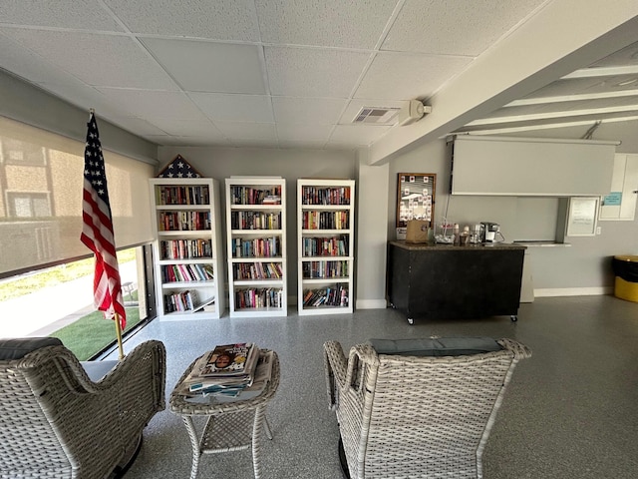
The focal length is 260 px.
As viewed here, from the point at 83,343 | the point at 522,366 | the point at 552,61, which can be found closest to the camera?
the point at 552,61

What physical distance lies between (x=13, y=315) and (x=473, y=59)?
4.06m

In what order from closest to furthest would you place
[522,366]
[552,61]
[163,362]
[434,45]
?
[552,61] → [434,45] → [163,362] → [522,366]

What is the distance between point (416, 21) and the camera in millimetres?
1255

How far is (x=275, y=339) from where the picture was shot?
2.98 m

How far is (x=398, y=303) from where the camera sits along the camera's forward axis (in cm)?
361

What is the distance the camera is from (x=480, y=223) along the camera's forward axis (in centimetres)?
402

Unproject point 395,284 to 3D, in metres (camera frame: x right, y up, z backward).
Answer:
(1.08, -0.64, -3.70)

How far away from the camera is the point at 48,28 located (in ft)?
4.24

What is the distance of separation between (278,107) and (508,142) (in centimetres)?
341

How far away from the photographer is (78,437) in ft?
3.76

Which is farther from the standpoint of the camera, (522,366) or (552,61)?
(522,366)

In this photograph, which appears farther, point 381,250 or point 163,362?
point 381,250

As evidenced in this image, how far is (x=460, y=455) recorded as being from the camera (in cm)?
126

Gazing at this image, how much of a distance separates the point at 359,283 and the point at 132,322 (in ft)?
10.2

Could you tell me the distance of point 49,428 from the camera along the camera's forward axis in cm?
107

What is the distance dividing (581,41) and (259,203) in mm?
3230

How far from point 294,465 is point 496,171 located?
13.8 feet

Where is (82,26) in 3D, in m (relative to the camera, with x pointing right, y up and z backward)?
(-1.16, 1.04, -1.28)

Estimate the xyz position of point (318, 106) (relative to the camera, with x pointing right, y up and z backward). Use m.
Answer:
(0.00, 1.15, -2.27)

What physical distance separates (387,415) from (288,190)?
3256mm

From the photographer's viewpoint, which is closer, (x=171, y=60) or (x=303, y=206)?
(x=171, y=60)

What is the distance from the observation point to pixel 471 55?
5.02 ft
